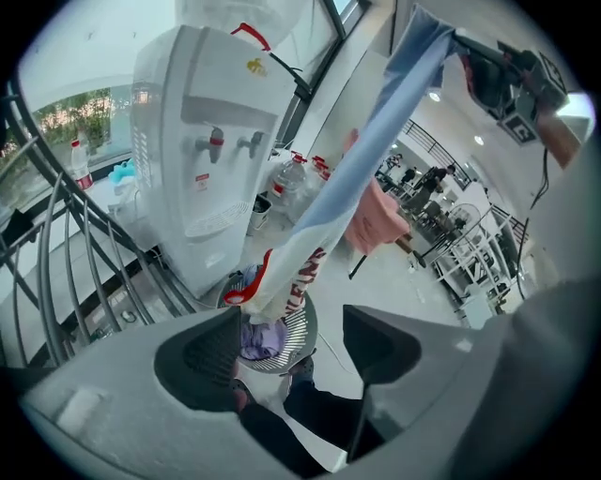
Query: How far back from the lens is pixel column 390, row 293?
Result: 118.4cm.
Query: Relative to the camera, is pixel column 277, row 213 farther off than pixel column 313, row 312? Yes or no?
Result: Yes.
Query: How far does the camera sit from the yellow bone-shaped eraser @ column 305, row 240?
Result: Not in this picture.
